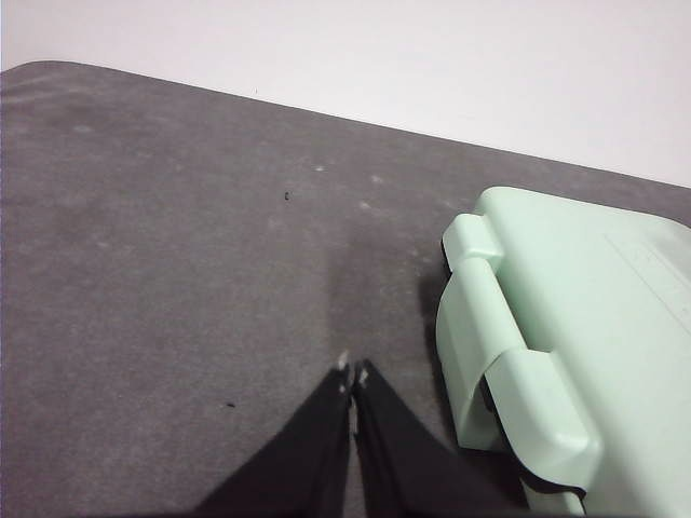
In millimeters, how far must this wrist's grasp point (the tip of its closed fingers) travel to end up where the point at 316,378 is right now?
161

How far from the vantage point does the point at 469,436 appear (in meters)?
0.251

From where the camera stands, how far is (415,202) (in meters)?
0.507

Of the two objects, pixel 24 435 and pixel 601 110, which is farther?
pixel 601 110

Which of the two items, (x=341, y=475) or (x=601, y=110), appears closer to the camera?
(x=341, y=475)

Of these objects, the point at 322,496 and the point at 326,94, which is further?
the point at 326,94

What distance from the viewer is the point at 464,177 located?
23.56 inches

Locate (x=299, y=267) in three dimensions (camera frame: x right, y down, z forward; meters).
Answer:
(-0.040, 0.006, 0.365)

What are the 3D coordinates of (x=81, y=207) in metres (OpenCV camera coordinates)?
(-0.203, -0.039, 0.368)

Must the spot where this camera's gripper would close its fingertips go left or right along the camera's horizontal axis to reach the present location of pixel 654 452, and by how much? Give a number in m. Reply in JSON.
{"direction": "right", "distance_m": 0.100}

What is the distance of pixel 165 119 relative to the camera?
548 millimetres

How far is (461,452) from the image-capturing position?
25.7cm

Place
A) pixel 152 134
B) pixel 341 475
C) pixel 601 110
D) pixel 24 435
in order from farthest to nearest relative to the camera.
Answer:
1. pixel 601 110
2. pixel 152 134
3. pixel 24 435
4. pixel 341 475

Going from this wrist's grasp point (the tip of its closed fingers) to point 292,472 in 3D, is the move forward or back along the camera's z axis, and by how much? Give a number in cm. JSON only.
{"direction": "back", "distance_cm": 4.9}

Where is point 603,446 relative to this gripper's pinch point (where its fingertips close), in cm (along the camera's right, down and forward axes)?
(8.7, 3.6, 5.0)

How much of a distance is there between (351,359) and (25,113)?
0.421 meters

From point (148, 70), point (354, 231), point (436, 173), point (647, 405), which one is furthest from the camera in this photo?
point (148, 70)

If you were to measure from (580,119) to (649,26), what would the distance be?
0.450 ft

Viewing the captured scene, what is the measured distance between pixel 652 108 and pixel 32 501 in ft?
2.666

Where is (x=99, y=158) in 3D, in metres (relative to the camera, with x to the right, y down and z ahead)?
(-0.225, -0.090, 0.439)

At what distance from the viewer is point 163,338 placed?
0.915 ft

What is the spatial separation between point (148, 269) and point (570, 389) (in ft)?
0.858

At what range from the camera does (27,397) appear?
23.0 cm

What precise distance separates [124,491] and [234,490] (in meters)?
0.168

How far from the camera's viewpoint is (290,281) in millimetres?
349

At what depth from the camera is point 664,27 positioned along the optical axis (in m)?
0.640

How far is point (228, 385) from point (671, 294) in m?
0.240
